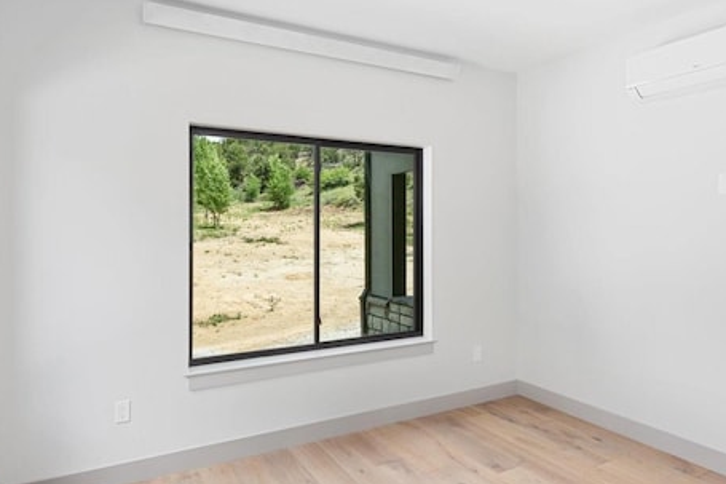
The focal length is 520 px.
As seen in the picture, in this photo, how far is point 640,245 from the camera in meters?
3.21

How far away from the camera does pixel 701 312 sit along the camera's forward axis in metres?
2.90

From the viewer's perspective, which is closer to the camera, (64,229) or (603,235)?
(64,229)

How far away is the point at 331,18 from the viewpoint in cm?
298

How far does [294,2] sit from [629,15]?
6.18 ft

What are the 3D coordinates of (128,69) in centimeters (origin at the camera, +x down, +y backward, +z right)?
(-86, -264, -118)

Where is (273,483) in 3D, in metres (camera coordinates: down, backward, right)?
(1.23, -2.66, -0.45)

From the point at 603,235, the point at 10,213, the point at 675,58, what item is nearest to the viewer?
the point at 10,213

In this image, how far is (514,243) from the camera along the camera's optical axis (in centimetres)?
405

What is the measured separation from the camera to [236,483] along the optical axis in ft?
8.71

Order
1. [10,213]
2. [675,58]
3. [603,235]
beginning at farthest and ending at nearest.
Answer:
[603,235] > [675,58] > [10,213]

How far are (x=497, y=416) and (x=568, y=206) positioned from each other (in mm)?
1529

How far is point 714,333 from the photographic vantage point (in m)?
2.85

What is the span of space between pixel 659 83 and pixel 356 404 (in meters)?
2.60

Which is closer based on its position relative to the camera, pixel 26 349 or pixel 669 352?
pixel 26 349

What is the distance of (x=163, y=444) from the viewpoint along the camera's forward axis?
273cm

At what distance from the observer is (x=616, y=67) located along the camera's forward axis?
3.33m

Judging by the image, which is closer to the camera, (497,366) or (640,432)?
(640,432)

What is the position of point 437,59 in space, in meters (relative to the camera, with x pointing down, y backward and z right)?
(-1.25, -3.61, 0.52)

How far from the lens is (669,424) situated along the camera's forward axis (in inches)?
120

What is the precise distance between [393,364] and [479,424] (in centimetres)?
69

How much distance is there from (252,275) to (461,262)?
1.49 m

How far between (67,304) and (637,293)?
3184 millimetres
